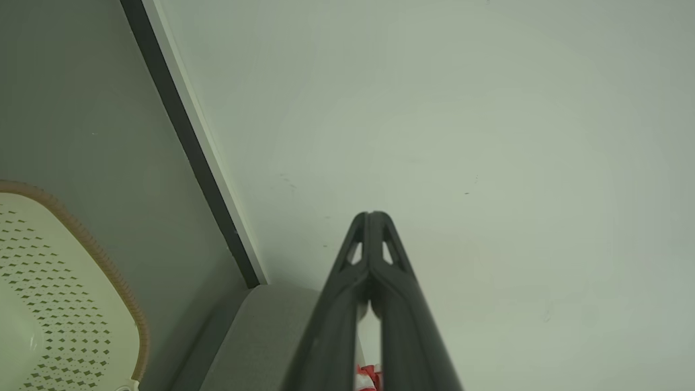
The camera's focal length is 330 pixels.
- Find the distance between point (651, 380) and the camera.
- 0.866 meters
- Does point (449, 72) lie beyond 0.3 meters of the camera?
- yes
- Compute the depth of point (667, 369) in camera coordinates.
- 0.823 meters
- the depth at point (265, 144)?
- 0.664 meters
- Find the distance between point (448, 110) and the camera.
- 0.592 meters
